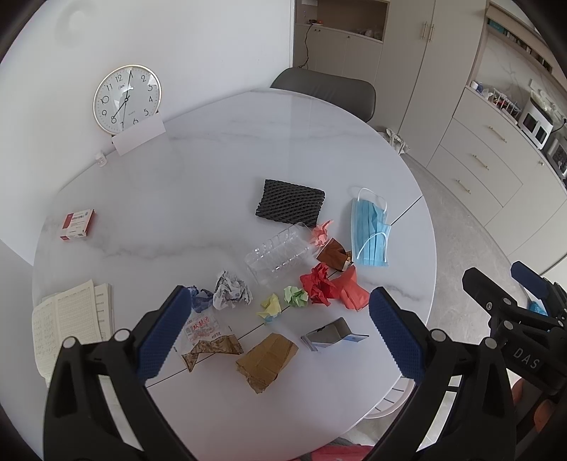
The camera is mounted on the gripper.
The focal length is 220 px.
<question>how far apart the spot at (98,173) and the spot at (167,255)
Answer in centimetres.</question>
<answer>approximately 50 centimetres</answer>
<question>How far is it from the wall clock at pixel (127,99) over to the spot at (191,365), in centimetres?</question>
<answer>approximately 78 centimetres</answer>
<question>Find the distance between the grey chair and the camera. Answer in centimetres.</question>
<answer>approximately 78 centimetres</answer>
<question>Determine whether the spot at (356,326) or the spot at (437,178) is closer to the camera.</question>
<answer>the spot at (356,326)</answer>
